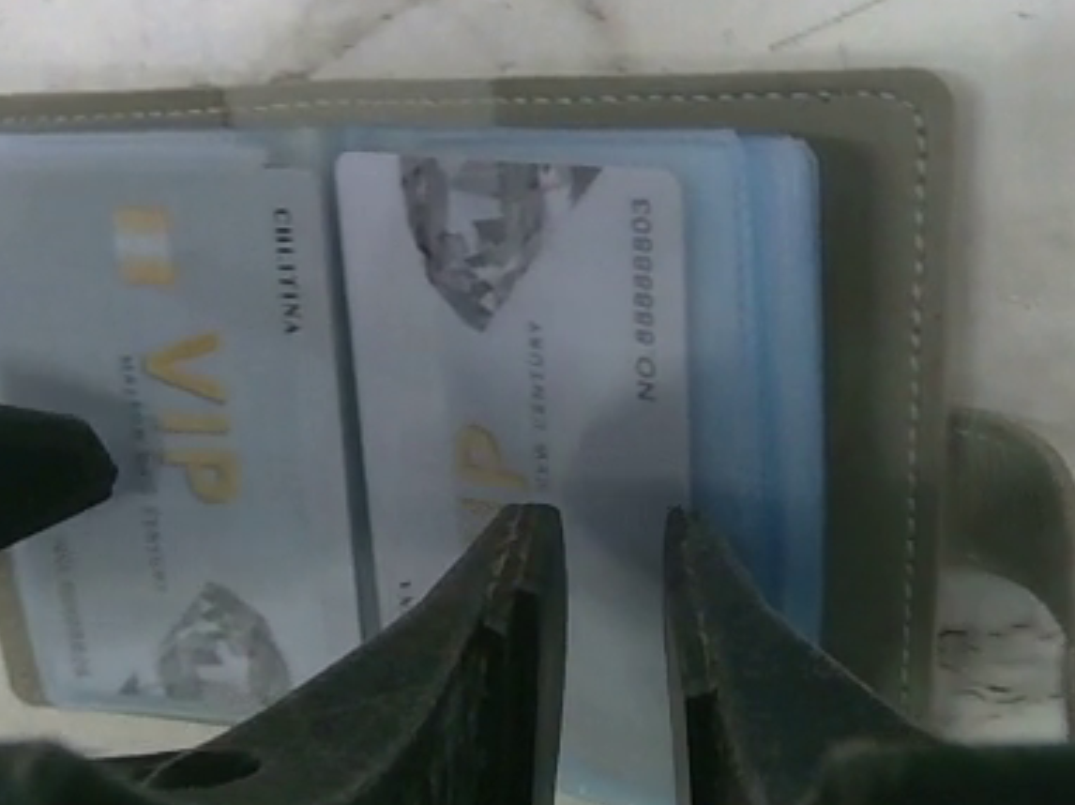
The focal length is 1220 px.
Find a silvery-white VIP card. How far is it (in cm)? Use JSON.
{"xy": [136, 240], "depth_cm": 17.8}
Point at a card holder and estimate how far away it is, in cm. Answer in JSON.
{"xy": [916, 451], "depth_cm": 15.5}
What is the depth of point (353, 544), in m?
0.18
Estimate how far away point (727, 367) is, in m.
0.15
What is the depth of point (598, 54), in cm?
15.7
